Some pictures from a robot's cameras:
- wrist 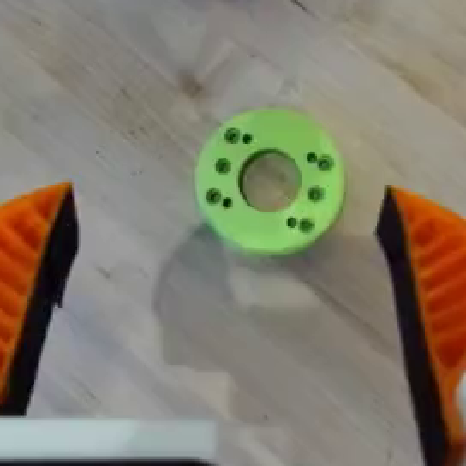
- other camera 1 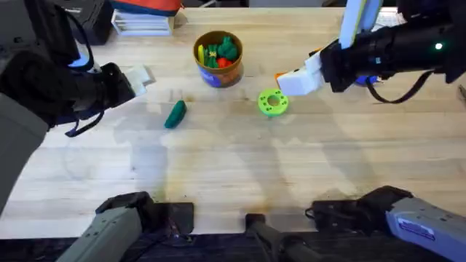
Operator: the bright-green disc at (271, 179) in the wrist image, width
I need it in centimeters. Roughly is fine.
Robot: About 9cm across.
